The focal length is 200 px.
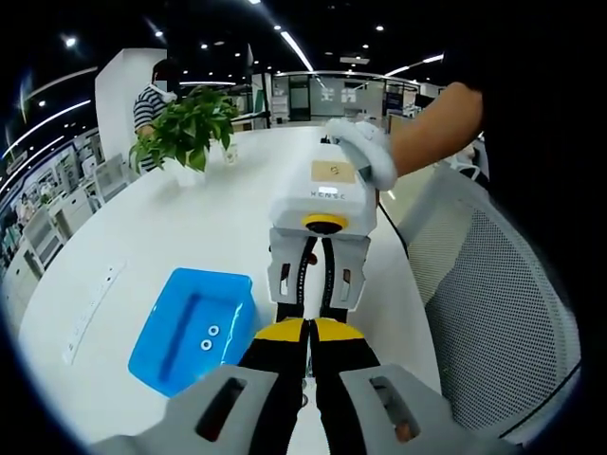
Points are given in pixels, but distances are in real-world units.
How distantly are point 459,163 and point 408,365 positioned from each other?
85.83 inches

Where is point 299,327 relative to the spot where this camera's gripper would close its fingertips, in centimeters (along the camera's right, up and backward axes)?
(-0.8, 0.4, 1.5)

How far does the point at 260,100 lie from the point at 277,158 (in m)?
1.283

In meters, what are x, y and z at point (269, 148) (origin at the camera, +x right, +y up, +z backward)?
(-0.193, 0.410, -0.956)

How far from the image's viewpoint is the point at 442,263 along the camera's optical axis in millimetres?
274

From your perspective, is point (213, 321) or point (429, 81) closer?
point (213, 321)

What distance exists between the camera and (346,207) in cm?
10.8

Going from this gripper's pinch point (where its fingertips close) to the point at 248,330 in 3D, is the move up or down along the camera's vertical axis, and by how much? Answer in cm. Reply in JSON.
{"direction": "down", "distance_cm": 6.6}

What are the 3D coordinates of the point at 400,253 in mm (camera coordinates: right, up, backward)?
(165, -44, -327)

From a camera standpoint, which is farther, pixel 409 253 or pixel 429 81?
pixel 429 81

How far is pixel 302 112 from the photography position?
566.3 centimetres

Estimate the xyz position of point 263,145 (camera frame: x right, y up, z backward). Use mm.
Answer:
(-247, 463, -1031)

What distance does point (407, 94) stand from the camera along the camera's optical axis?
183.11 inches

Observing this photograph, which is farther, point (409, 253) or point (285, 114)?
point (285, 114)

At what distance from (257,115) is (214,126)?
1427 mm

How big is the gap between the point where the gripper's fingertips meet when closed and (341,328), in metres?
0.026

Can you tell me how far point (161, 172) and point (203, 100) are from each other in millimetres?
545

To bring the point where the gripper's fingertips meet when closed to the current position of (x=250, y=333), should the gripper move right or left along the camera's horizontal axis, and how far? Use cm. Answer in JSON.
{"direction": "left", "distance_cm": 7.4}

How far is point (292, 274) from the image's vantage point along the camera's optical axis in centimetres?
16.4

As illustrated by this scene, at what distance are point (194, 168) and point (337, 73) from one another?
6.330 metres

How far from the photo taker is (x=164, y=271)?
29.5cm

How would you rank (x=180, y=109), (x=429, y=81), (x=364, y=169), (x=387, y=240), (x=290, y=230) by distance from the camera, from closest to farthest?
(x=364, y=169)
(x=290, y=230)
(x=387, y=240)
(x=180, y=109)
(x=429, y=81)

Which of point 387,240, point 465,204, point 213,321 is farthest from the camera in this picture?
point 387,240

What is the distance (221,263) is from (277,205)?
0.832ft

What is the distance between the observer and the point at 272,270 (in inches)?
6.47

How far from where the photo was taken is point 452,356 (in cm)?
16.8

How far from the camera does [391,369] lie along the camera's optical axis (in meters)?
0.053
